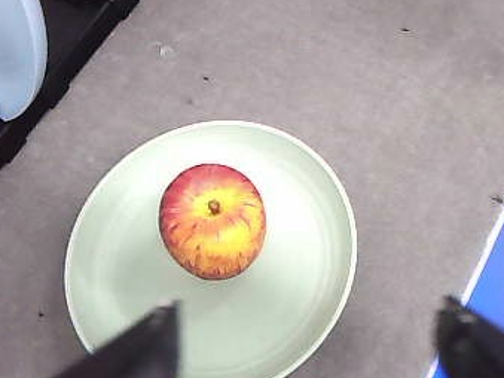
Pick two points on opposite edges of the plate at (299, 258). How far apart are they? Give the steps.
True size ≈ 19.4 cm
Edge pixels: (93, 189), (334, 325)
Apparent size = sqrt((334 - 93)^2 + (325 - 189)^2) = 277 px
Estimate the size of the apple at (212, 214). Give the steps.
True size ≈ 7.2 cm
Edge pixels: (212, 164), (212, 279)
Apparent size = 279 - 164 = 115 px
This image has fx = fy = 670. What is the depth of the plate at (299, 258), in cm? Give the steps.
Depth = focal length * true size / apparent size = 670 * 19.4 / 277 = 46.9 cm
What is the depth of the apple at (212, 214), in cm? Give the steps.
Depth = focal length * true size / apparent size = 670 * 7.2 / 115 = 41.9 cm
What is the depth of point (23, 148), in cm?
53.9
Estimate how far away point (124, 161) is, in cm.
48.7
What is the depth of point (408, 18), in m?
0.549
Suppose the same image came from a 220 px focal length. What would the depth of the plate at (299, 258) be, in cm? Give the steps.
Depth = focal length * true size / apparent size = 220 * 19.4 / 277 = 15.4 cm
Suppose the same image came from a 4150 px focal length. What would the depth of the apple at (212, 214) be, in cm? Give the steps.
Depth = focal length * true size / apparent size = 4150 * 7.2 / 115 = 259.8 cm
